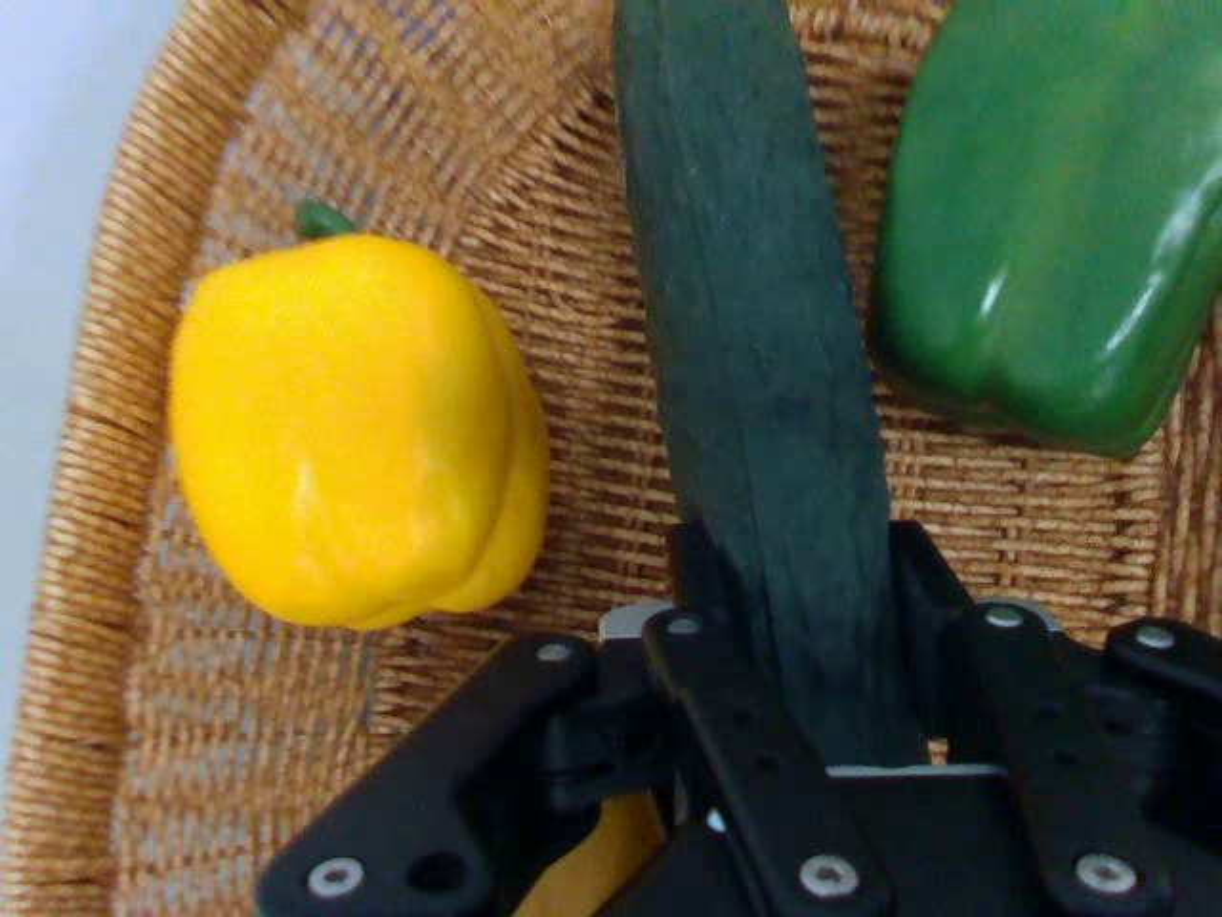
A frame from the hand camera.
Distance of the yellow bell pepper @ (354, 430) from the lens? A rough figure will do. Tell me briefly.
22 cm, roughly.

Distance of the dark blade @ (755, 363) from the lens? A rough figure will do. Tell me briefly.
18 cm, roughly.

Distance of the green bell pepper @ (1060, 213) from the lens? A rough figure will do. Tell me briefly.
19 cm, roughly.

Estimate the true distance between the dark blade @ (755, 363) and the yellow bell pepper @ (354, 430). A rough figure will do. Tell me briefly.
Around 8 cm, point to point.

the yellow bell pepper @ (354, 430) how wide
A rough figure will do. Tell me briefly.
About 8 cm across.

